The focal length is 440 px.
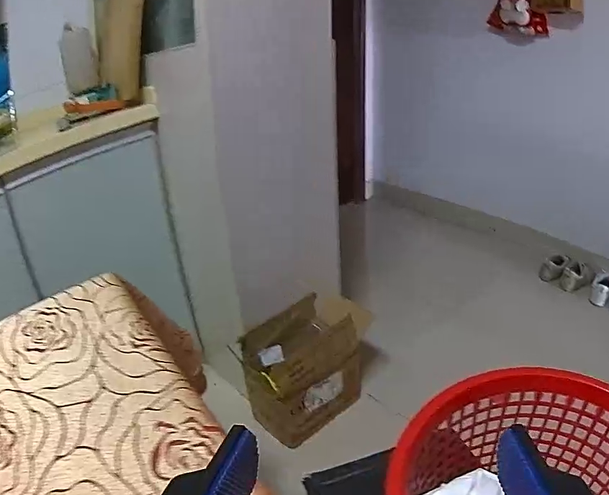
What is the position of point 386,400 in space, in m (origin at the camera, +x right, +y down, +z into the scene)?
(0.215, 0.404, 1.116)

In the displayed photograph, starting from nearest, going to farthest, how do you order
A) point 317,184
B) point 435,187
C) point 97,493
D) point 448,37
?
point 97,493 < point 317,184 < point 448,37 < point 435,187

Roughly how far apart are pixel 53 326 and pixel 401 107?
2077 millimetres

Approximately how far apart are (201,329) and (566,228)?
152.1cm

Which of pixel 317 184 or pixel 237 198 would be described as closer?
pixel 237 198

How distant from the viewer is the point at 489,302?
4.846ft

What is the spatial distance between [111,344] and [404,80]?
2.062 m

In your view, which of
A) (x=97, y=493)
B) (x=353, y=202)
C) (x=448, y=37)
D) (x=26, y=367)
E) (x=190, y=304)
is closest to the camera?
(x=97, y=493)

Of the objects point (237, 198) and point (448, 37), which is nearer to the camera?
point (237, 198)

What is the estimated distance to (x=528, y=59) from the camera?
1.558m

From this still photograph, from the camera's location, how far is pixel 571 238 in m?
1.675

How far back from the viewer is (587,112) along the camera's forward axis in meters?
1.445

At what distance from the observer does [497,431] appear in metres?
0.282

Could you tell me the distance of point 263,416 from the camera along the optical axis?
103.7 centimetres

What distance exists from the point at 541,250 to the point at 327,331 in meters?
1.292

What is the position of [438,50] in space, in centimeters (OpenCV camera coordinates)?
(57.9, -93.8, 186.4)

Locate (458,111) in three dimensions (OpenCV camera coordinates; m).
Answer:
(0.683, -0.653, 1.913)

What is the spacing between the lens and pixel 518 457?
86 millimetres

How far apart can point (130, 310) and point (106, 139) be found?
69.8 cm

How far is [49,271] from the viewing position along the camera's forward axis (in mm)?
901

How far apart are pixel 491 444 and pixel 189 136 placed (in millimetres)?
808

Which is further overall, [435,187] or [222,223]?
[435,187]

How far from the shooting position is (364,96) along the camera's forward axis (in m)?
2.227
